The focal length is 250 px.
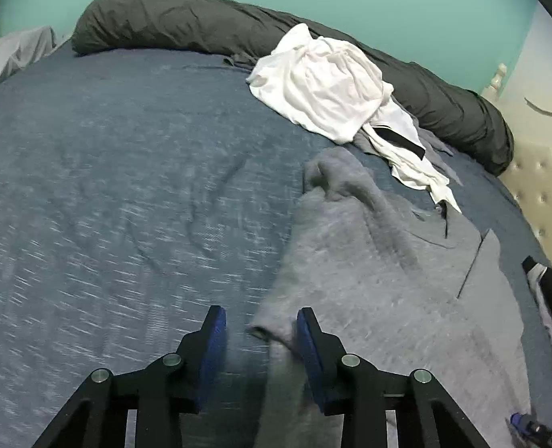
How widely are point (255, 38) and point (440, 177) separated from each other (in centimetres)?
59.0

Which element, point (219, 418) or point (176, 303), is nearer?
point (219, 418)

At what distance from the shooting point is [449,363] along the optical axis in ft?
0.552

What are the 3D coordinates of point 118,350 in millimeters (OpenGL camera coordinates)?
(-96, -76, -115)

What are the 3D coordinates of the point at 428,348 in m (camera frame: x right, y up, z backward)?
(0.140, -0.106, -0.170)

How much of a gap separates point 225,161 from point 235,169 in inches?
0.63

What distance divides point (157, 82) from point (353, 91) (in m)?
0.371

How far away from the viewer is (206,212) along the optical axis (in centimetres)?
20.7

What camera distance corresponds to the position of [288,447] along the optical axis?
0.336 feet

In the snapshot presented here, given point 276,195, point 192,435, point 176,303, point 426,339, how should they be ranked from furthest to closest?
point 276,195 → point 426,339 → point 176,303 → point 192,435

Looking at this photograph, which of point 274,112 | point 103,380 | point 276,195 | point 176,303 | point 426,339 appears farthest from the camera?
point 274,112

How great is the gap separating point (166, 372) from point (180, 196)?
172mm

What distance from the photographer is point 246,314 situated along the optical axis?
159 mm

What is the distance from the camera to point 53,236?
141 millimetres

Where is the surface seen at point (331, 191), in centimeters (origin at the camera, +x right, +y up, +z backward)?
(5.0, 3.0, -22.0)

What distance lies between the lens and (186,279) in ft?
0.532

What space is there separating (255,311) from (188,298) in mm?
47

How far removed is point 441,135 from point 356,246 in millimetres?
850

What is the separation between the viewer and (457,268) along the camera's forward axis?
25.9cm

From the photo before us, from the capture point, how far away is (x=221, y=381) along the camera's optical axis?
126 mm

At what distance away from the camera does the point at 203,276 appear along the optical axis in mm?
168

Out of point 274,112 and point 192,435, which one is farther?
point 274,112

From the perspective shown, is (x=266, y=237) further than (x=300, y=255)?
Yes
